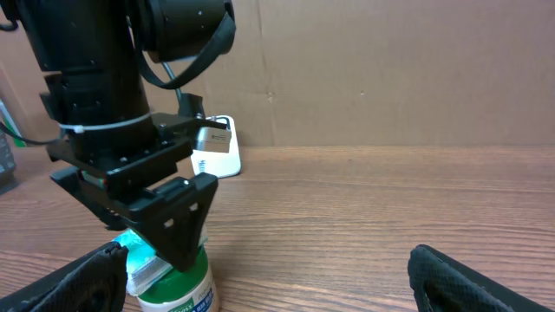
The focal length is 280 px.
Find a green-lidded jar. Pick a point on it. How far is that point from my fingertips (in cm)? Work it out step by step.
Where the fingertips would meet: pixel (274, 257), depth ~ 9.5 cm
Green-lidded jar: pixel (184, 293), depth ~ 22.9 cm
Forward = object depth - fingertip depth = 22.9 - 9.5 = 13.4 cm
Right of the fingertips ~ -7.4 cm
Down from the fingertips ~ 7.9 cm
Total distance = sqrt(forward**2 + right**2 + down**2) = sqrt(13.4**2 + (-7.4)**2 + 7.9**2) = 17.2 cm
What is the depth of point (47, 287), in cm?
6.4
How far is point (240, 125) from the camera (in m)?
0.660
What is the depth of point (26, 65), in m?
0.761
